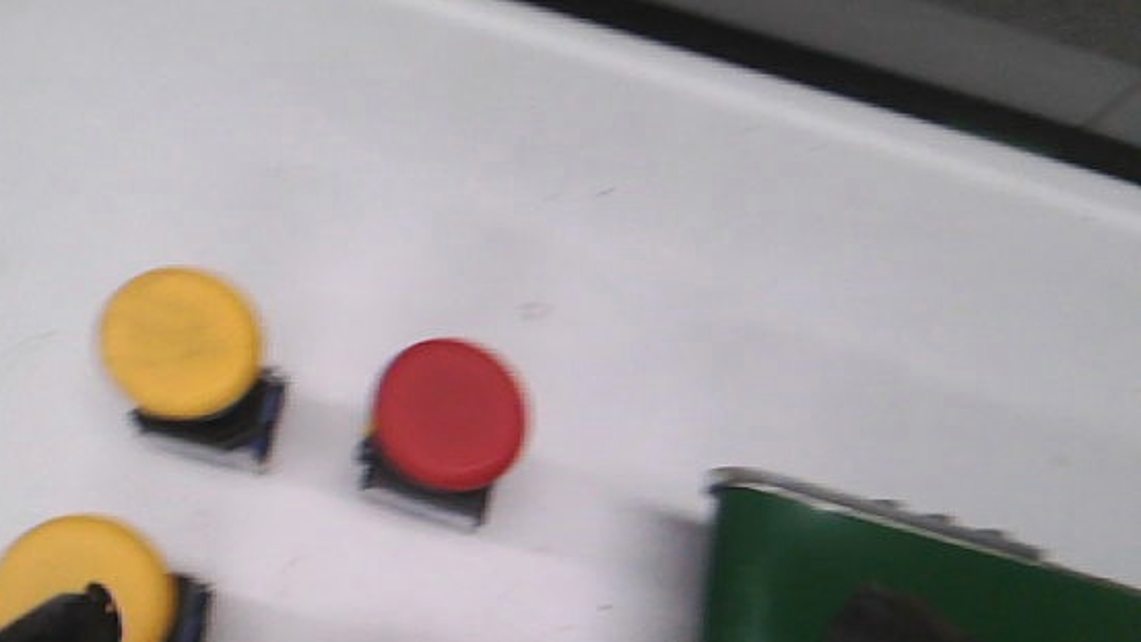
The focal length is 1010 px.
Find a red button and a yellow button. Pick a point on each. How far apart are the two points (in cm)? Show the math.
Red button: pixel (450, 411), depth ≈ 24.1 cm
Yellow button: pixel (180, 331), depth ≈ 23.8 cm
Difference in the image plane ≈ 6.6 cm
Depth difference = 24.1 - 23.8 = 0.3 cm
Total distance = √(difference in the image plane² + depth difference²) = √(6.6² + 0.3²) = 6.6 cm
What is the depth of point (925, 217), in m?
0.361
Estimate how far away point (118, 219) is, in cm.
32.0
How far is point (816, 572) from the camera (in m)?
0.246
